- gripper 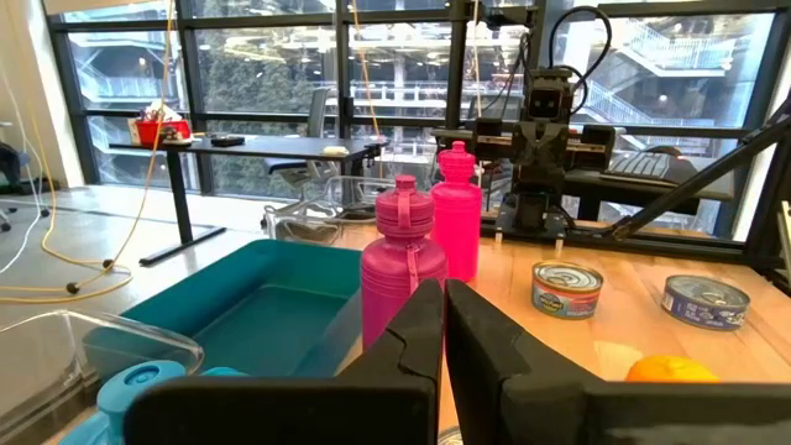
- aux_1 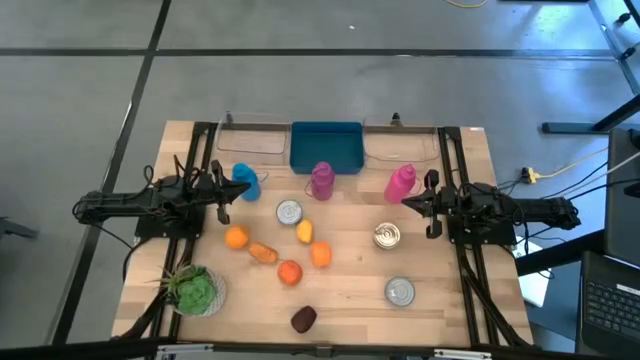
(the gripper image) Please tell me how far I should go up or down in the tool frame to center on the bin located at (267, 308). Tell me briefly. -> Around 21.1 centimetres down, I think.
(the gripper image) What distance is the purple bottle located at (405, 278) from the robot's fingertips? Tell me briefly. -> 19.8 centimetres away.
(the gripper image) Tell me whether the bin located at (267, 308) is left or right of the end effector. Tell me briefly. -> left
